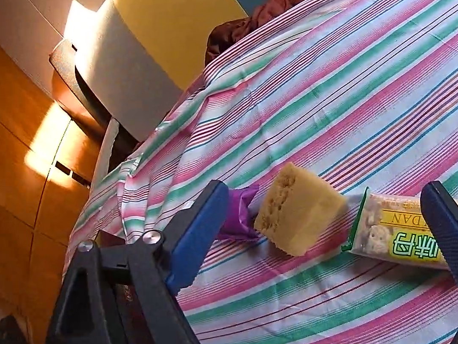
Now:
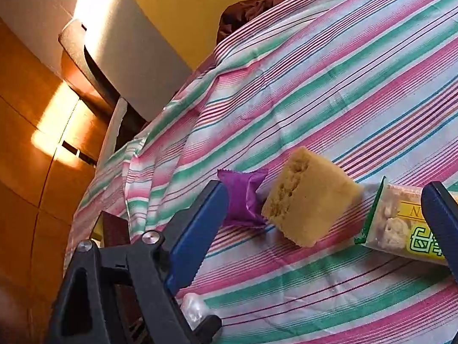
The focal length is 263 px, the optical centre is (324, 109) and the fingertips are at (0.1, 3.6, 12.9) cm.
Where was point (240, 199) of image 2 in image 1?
[233, 214]
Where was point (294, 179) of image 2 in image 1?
[282, 193]
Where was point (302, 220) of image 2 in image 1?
[292, 231]
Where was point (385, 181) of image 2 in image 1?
[367, 191]
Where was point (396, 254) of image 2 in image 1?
[380, 259]
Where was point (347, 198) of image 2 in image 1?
[334, 209]
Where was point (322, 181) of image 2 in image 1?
[309, 194]
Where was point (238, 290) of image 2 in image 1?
[234, 301]
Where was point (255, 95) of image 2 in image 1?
[243, 114]
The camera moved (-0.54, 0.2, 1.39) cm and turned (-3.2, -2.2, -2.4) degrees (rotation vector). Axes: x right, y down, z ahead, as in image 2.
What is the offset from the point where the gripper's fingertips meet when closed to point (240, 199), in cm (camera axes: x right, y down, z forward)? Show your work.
In image 1: (233, 214)
Lens distortion: too large to triangulate
Estimated depth ~ 21.3 cm
Right of the camera ~ -7.4 cm
Down from the camera ~ 7.9 cm
Offset = (right, down, depth) - fingertips = (-7.4, 7.9, 21.3) - (0.1, 3.6, 12.9) = (-7.5, 4.3, 8.4) cm
Between the fingers? no
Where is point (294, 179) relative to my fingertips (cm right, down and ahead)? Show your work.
In image 1: (282, 193)
Lens distortion: small
With the camera's turn undone = (282, 193) rotated by (3.2, 2.2, 2.4) degrees = (290, 175)
Disparity in x = 290 - 294 = -4 px, too small to triangulate
Estimated depth ~ 19.7 cm
Right of the camera ~ -2.3 cm
Down from the camera ~ 5.4 cm
Offset = (right, down, depth) - fingertips = (-2.3, 5.4, 19.7) - (0.1, 3.6, 12.9) = (-2.4, 1.8, 6.8) cm
Between the fingers? no
